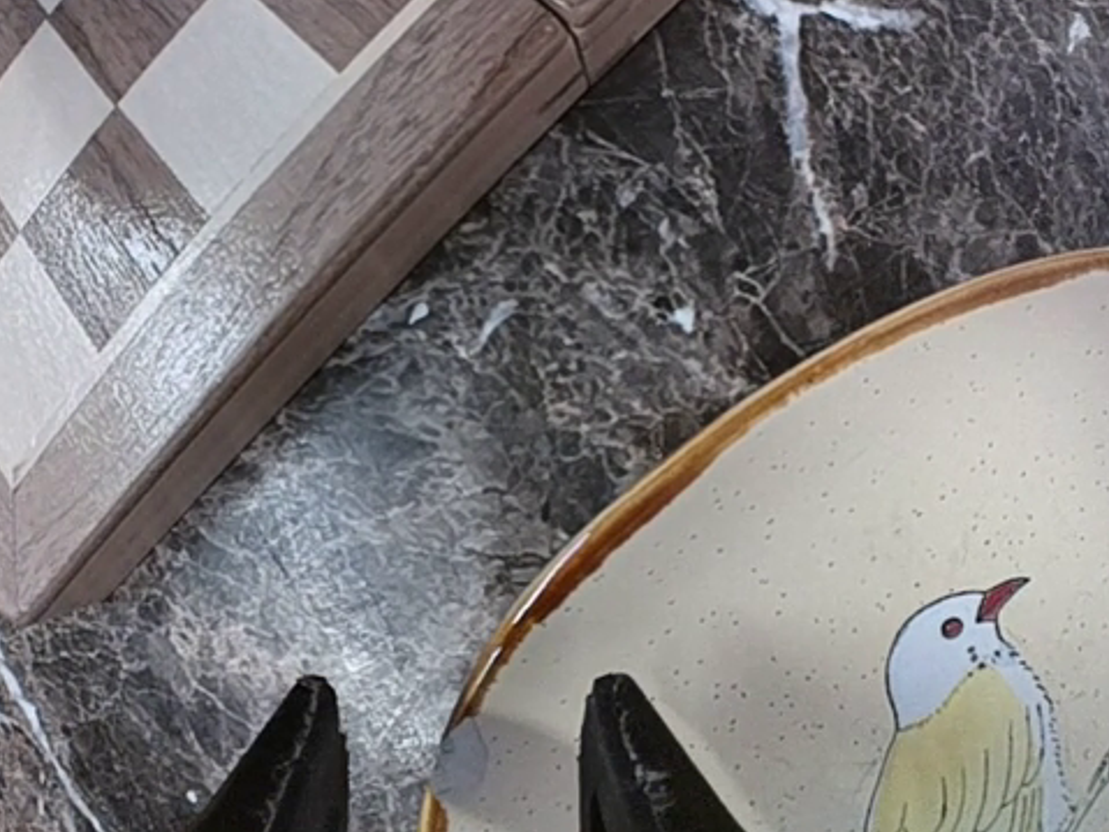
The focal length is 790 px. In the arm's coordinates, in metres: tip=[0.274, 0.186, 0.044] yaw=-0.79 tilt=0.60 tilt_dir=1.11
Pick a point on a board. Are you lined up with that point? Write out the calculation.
Board: at (207, 56)
Going straight down, the gripper lands at: (476, 692)
Error right in the image ≈ -0.044 m
Error up in the image ≈ 0.097 m
Image right, in the arm's axes = (cos(yaw), sin(yaw)) = (cos(-0.79), sin(-0.79)) = (0.704, -0.710)
Image up, in the arm's axes = (-sin(yaw), cos(yaw)) = (0.710, 0.704)
Move = error right · image right + error up · image up = -0.044 · (0.704, -0.710) + 0.097 · (0.710, 0.704) = (0.038, 0.100) m
Target = tip + move = (0.274, 0.186) + (0.038, 0.100) = (0.312, 0.286) m
Length of the move = √(0.038² + 0.100²) = 0.107 m
Lined up (within 0.02 m)? 0.107 ≥ 0.02, so no
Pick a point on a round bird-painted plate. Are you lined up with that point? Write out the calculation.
Round bird-painted plate: at (853, 543)
Going straight down, the gripper lands at: (476, 692)
Error right in the image ≈ 0.054 m
Error up in the image ≈ 0.019 m
Image right, in the arm's axes = (cos(yaw), sin(yaw)) = (cos(-0.79), sin(-0.79)) = (0.704, -0.710)
Image up, in the arm's axes = (-sin(yaw), cos(yaw)) = (0.710, 0.704)
Move = error right · image right + error up · image up = 0.054 · (0.704, -0.710) + 0.019 · (0.710, 0.704) = (0.052, -0.025) m
Target = tip + move = (0.274, 0.186) + (0.052, -0.025) = (0.326, 0.161) m
Length of the move = √(0.052² + (-0.025)²) = 0.058 m
Lined up (within 0.02 m)? 0.058 ≥ 0.02, so no
